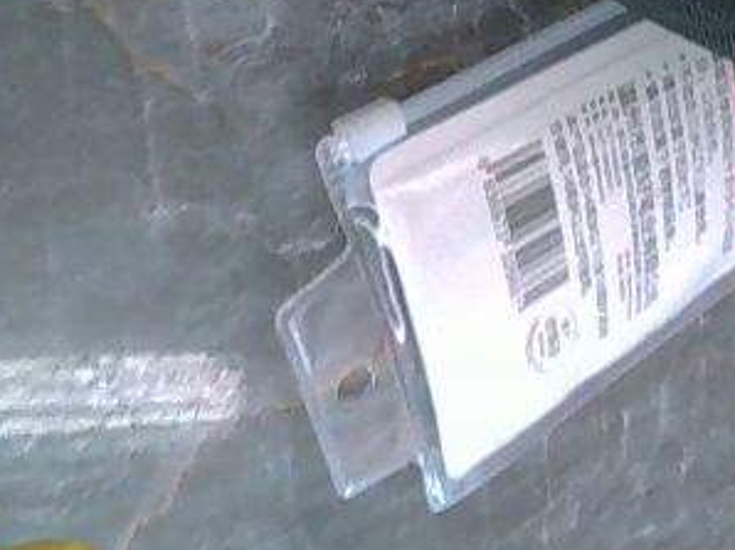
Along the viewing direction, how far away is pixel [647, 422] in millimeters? roughly 250 mm
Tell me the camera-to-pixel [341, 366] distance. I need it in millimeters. roughly 189 mm
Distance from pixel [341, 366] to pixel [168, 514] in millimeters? roughly 41 mm
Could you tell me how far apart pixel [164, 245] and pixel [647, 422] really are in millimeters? roughly 145 mm
